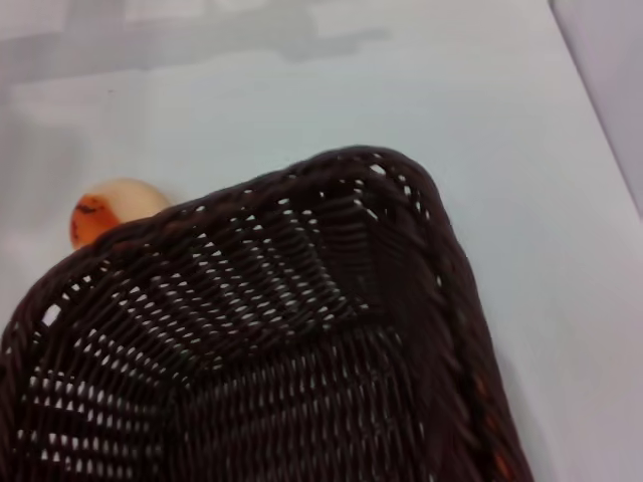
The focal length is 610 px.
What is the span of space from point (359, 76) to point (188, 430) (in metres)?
0.282

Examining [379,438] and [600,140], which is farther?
[600,140]

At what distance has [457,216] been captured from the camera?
1.313ft

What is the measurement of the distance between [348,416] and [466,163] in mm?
197

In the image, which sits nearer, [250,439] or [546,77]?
[250,439]

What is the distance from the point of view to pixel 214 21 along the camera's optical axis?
0.499 meters

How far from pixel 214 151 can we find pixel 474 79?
0.204 meters

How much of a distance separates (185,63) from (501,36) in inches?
9.93

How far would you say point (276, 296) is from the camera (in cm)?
33.7

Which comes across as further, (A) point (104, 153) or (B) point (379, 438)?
(A) point (104, 153)

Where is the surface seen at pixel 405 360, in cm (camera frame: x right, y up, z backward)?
(4.1, -6.4, -32.8)

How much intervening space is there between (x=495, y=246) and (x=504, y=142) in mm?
88

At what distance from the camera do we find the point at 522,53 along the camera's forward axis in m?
0.481

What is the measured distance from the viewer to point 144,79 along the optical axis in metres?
0.468

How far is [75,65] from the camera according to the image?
0.476m

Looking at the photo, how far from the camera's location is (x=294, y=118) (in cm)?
44.4

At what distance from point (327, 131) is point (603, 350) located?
9.05 inches

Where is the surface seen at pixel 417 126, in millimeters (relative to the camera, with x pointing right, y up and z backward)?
(64, 84, -440)

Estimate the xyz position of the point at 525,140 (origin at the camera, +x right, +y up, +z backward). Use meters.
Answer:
(0.140, 0.073, -0.434)

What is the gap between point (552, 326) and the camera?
0.360 metres

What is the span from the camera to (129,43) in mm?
487
